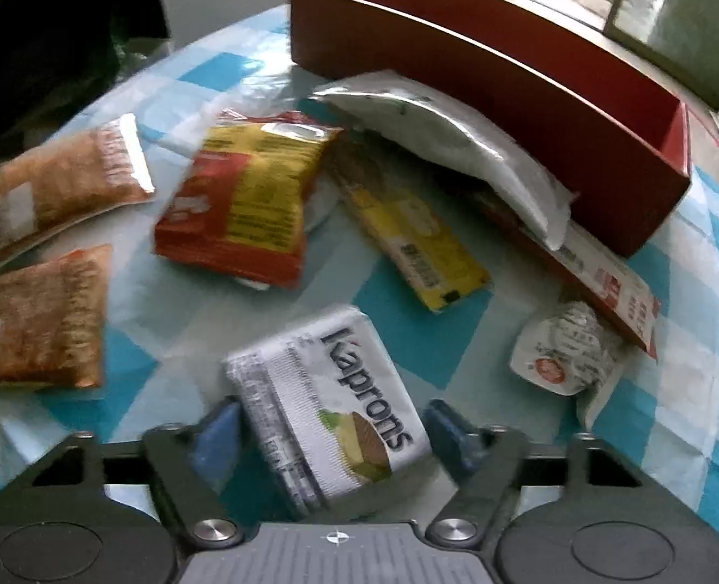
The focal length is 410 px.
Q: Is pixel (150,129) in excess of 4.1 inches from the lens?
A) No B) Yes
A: B) Yes
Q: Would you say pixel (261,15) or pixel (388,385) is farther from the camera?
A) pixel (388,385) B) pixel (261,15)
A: B) pixel (261,15)
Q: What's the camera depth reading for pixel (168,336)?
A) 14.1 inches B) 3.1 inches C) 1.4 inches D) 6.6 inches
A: D) 6.6 inches
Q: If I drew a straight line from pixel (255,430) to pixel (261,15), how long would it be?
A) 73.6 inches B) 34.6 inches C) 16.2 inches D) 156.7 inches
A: C) 16.2 inches
